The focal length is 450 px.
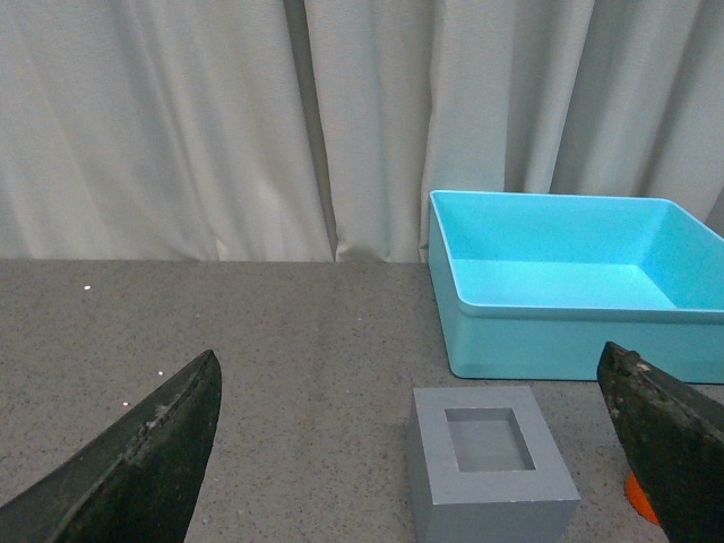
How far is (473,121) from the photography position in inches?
20.56

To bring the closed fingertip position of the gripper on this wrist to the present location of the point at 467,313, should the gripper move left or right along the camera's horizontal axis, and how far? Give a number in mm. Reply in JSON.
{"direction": "right", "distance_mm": 82}

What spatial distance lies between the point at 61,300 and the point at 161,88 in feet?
0.913

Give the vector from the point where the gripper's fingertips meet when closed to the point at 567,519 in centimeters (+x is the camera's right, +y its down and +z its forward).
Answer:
(11.8, 13.1, 17.7)

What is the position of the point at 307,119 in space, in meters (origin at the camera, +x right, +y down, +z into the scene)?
(-0.064, -0.187, 0.528)

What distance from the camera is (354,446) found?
384 mm

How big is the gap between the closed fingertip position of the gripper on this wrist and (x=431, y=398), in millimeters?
240

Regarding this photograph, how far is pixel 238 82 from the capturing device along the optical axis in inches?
19.70

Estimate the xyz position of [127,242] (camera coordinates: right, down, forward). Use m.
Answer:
(-0.315, -0.049, 0.604)

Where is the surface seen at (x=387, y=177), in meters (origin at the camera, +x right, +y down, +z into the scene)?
(0.032, -0.129, 0.572)

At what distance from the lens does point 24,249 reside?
0.610 meters

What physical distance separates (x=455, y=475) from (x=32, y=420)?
0.371 m

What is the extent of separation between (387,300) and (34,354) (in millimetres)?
387

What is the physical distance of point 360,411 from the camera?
415mm

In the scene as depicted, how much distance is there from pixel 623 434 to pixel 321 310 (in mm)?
458

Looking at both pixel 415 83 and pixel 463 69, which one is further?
pixel 415 83

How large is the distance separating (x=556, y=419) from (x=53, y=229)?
2.120 ft

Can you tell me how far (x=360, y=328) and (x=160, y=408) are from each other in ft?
1.439

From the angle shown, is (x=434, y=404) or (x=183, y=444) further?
(x=434, y=404)

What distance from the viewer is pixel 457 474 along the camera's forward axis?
27.9 cm

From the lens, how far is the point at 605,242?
0.619 meters

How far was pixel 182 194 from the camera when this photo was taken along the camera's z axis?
577 mm

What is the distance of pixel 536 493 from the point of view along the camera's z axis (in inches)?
10.66

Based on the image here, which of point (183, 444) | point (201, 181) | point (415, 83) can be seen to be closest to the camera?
point (183, 444)

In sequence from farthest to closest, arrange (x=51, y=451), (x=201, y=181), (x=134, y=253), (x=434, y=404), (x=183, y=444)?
(x=134, y=253), (x=201, y=181), (x=51, y=451), (x=434, y=404), (x=183, y=444)

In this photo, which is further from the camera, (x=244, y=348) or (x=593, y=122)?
(x=593, y=122)

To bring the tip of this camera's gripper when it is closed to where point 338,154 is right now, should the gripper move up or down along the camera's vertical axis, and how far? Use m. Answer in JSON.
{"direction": "up", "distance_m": 0.161}
